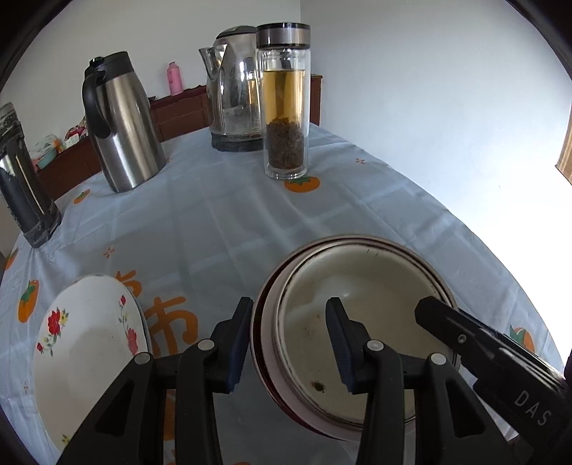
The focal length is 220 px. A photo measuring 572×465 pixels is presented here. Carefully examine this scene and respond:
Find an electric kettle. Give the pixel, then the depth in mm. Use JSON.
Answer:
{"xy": [232, 89], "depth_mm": 304}

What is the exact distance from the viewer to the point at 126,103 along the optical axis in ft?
0.733

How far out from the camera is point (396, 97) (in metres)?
1.186

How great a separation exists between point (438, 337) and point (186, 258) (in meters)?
0.226

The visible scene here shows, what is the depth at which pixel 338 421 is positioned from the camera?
0.074m

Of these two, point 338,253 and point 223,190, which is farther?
point 223,190

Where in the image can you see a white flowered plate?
(85, 351)

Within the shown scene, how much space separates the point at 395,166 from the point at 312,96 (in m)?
1.172

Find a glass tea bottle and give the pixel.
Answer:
(286, 107)

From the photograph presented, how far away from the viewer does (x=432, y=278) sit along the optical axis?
0.387 ft

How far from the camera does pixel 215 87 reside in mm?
304

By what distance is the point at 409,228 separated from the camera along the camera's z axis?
24.0cm

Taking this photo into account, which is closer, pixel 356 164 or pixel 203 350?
pixel 203 350

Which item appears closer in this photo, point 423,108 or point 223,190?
point 223,190

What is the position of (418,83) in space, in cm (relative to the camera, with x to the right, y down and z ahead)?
(86.5, -108.1, 96.4)

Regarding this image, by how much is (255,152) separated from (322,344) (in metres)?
0.346

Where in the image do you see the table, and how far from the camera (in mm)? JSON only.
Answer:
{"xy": [214, 214], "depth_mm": 256}

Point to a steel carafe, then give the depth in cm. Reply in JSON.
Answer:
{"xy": [121, 121], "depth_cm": 23.3}

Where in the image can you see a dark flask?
[21, 178]

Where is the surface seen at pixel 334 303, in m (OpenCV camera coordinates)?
(0.023, 0.028, 0.105)

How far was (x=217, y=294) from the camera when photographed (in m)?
0.185

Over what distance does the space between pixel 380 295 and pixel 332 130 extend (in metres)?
2.302

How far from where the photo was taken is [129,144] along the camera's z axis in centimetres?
27.0
